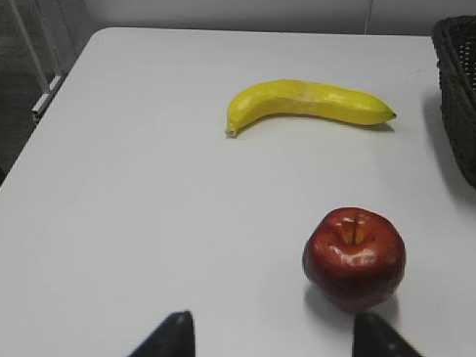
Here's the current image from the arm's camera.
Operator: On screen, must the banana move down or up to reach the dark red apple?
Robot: down
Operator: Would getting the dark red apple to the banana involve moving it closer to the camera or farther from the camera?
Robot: farther
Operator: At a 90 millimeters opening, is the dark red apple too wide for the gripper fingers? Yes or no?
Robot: no
